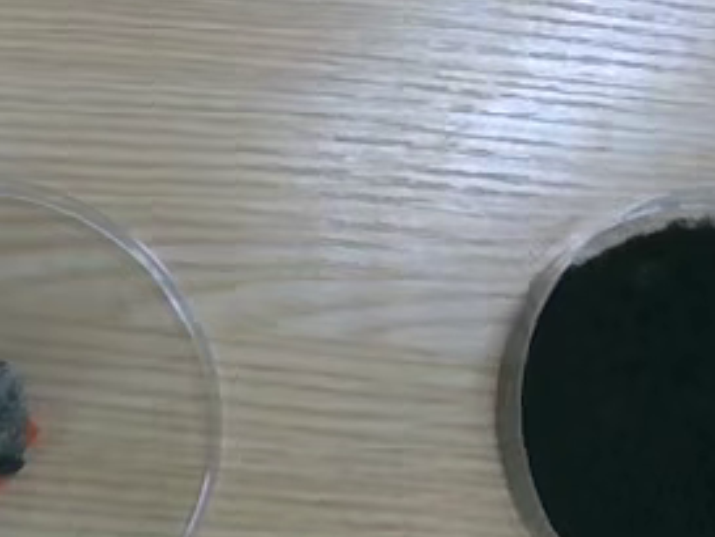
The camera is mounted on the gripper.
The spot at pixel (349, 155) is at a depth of 21.6 cm.
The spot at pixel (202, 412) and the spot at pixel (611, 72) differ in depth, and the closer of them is the spot at pixel (202, 412).
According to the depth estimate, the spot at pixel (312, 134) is 21.5 cm from the camera.
